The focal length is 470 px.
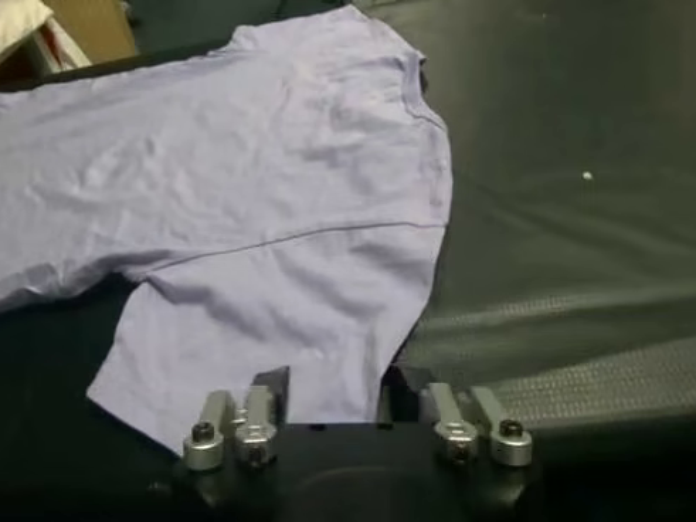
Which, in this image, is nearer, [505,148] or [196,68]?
[505,148]

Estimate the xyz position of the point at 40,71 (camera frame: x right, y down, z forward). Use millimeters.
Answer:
(-778, -478, 1128)

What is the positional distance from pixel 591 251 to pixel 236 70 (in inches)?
16.37

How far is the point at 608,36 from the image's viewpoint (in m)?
0.447

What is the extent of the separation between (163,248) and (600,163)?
0.989 ft

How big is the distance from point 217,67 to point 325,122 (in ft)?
0.682

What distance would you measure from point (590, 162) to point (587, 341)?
5.93 inches

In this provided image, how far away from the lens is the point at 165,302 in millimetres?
287

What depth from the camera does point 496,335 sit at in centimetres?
24.4

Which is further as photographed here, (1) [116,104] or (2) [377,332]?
(1) [116,104]

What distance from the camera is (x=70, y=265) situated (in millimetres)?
306

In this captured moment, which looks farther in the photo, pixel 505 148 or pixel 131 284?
pixel 505 148

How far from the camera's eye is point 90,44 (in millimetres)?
2327

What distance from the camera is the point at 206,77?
0.516 meters

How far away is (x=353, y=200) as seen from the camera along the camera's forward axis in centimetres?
32.6

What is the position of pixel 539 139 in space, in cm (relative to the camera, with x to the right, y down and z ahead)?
(14.1, -9.0, 35.5)

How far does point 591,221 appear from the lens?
290 mm
